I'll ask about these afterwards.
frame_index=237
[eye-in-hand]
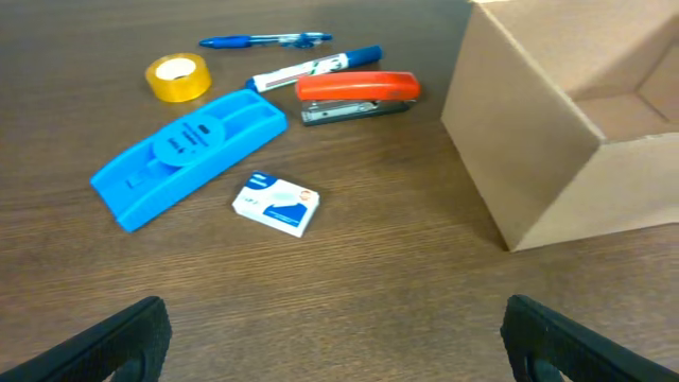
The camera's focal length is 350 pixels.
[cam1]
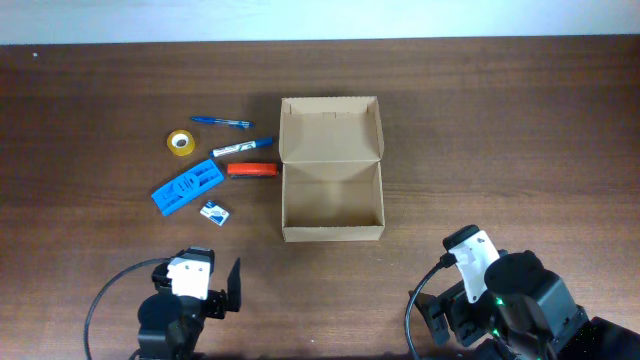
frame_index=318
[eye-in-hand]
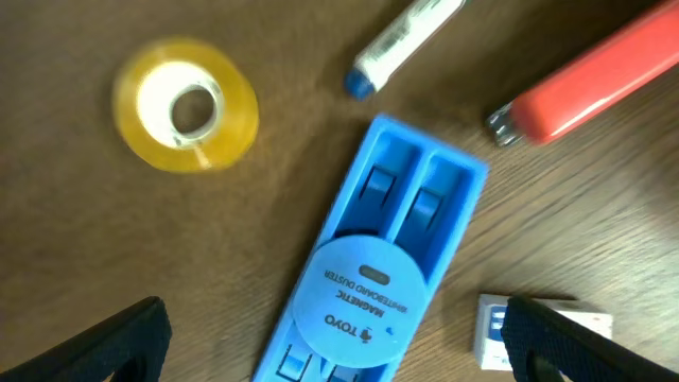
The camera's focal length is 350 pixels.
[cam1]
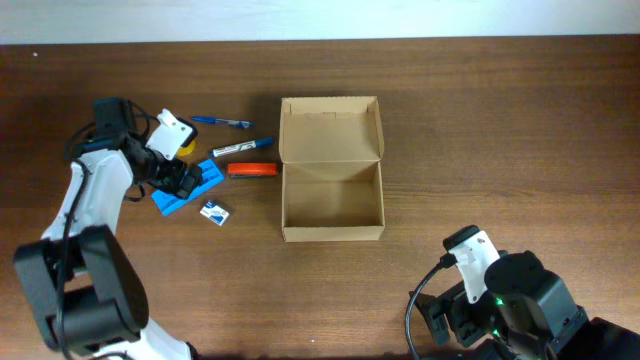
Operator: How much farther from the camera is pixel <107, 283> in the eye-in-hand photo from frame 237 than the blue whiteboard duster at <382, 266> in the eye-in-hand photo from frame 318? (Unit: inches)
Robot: 3.2 in
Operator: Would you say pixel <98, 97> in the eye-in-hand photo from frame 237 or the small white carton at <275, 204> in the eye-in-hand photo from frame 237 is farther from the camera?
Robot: pixel <98, 97> in the eye-in-hand photo from frame 237
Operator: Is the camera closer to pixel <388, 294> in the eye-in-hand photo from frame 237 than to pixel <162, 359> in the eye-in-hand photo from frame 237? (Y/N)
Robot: N
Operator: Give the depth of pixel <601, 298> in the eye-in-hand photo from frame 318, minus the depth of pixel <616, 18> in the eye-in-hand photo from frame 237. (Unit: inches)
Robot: -3.4 in
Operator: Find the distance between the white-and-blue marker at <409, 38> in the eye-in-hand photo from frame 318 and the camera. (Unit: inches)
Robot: 5.5 in
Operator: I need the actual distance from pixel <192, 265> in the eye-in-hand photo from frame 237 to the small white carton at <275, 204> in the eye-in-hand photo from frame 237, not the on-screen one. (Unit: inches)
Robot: 2.6 in
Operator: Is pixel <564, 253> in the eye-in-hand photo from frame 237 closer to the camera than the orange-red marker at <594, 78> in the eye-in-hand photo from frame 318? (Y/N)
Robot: N
